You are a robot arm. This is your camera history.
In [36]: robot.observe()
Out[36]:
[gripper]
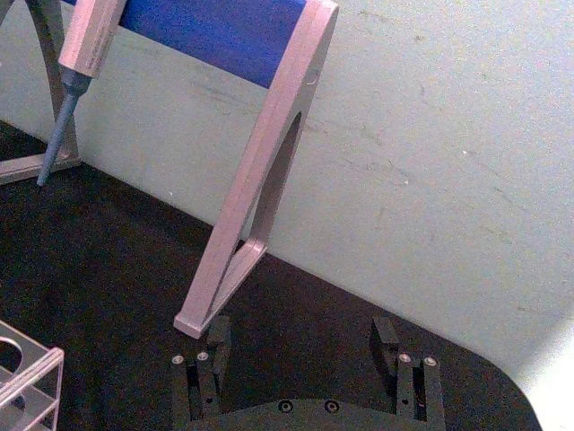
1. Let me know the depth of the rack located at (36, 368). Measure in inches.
It's 6.2 inches away.
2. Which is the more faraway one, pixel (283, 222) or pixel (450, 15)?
It would be pixel (283, 222).
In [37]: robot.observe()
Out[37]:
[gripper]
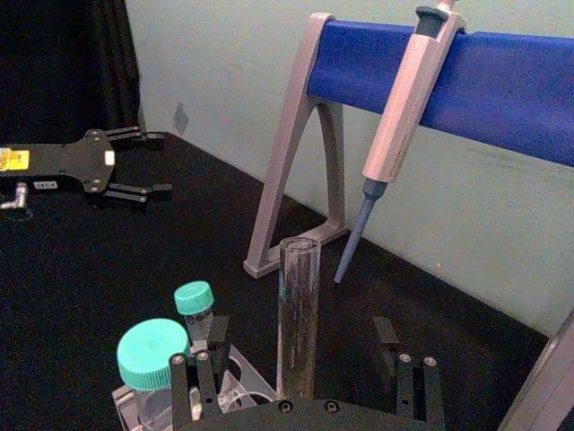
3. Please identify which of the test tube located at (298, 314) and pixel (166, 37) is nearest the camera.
The test tube located at (298, 314).
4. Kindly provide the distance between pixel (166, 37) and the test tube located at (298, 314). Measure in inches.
It comes to 29.9 inches.
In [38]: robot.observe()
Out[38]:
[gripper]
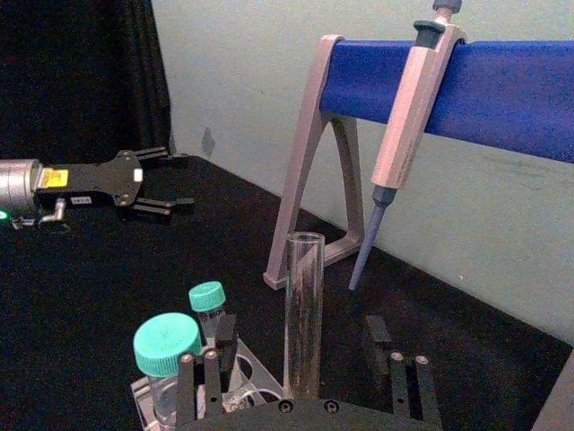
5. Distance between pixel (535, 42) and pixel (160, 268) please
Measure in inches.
Looks like 17.4 inches.
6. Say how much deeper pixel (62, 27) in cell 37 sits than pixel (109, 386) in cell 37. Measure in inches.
Pixel (62, 27) in cell 37 sits 20.0 inches further back.
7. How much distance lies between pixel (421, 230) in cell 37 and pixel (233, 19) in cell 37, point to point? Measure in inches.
It comes to 17.4 inches.
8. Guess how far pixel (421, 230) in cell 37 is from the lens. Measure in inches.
Looks like 17.2 inches.
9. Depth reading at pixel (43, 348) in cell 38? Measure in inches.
About 13.4 inches.
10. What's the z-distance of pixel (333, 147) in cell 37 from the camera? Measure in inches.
It's 16.4 inches away.
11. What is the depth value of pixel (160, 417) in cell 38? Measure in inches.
It's 7.8 inches away.
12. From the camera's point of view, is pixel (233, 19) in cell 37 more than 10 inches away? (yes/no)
Yes.
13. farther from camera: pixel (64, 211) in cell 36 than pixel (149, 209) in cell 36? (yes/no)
No.
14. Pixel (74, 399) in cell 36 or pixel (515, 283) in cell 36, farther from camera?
Pixel (515, 283) in cell 36 is further.
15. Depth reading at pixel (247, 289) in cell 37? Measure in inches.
It's roughly 15.6 inches from the lens.
